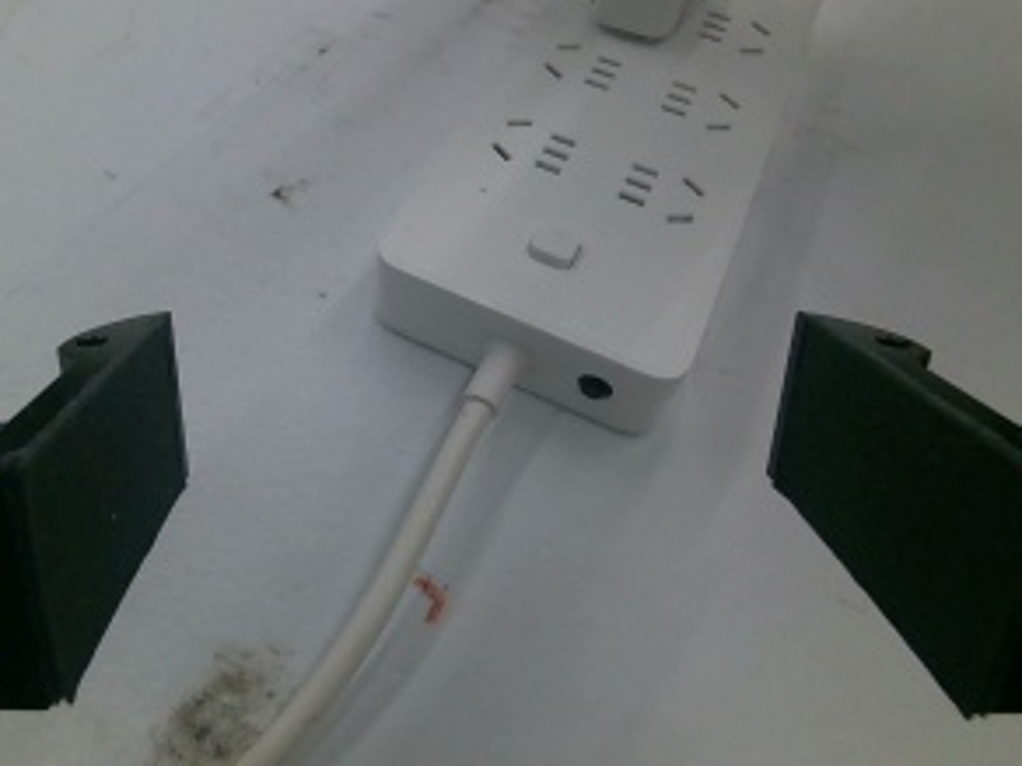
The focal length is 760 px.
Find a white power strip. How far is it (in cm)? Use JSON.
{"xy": [554, 250], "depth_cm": 19.9}
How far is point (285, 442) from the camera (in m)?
0.203
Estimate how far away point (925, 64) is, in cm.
29.7
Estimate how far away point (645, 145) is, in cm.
22.5
